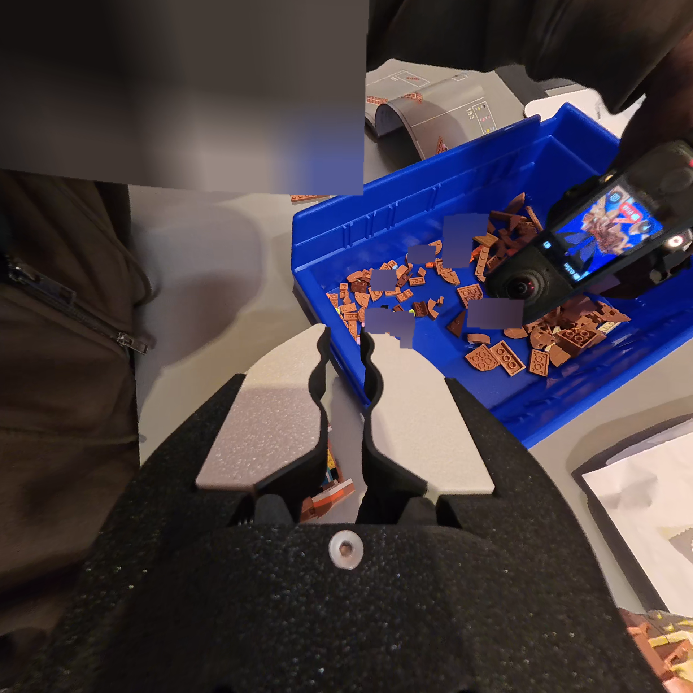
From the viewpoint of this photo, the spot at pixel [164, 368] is 28 cm away.
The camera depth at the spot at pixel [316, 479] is 8 cm.
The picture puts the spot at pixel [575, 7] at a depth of 14 cm.
